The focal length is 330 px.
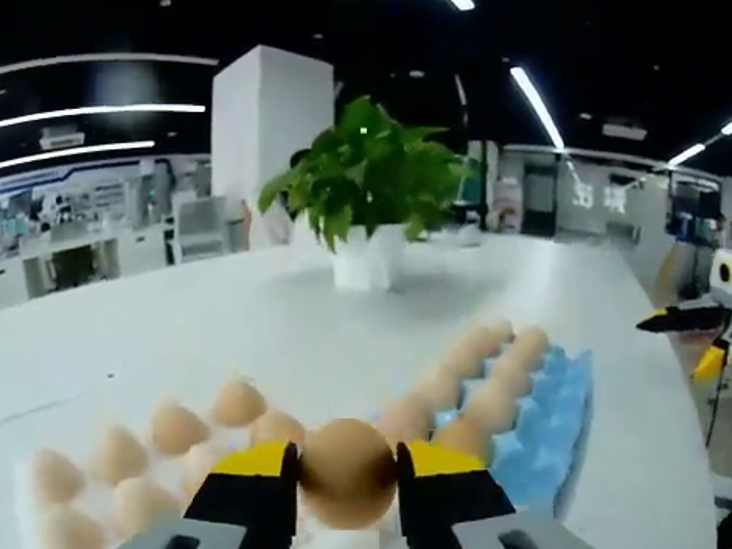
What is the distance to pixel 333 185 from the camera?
518 mm

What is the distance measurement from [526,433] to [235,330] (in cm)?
39.1

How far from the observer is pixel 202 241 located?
254.8 cm

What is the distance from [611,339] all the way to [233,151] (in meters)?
3.64

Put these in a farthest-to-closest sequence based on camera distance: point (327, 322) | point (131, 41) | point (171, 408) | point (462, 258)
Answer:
1. point (131, 41)
2. point (462, 258)
3. point (327, 322)
4. point (171, 408)

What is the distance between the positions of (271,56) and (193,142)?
282.7cm

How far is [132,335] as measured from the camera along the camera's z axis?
40.1 centimetres

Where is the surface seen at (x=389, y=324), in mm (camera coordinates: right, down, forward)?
(35, 73, 480)

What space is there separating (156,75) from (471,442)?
14.885ft

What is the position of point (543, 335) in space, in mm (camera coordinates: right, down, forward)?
(193, 63, 316)

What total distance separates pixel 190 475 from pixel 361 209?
1.470 ft

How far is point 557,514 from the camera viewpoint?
5.92 inches

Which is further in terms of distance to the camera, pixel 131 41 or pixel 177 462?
pixel 131 41

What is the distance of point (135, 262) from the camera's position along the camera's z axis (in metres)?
2.10

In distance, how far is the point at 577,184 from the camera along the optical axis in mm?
4780

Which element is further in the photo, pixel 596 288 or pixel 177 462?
pixel 596 288

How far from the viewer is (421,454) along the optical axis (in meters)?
0.09

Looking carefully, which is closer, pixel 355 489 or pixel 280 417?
pixel 355 489

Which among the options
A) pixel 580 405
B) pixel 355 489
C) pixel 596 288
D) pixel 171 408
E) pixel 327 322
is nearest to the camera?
pixel 355 489

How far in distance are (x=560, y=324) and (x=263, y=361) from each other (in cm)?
45.2

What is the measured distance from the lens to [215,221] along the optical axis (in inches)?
103.14

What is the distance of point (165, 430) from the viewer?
0.17m

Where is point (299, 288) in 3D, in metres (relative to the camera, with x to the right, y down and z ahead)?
(-0.134, 0.028, 0.653)
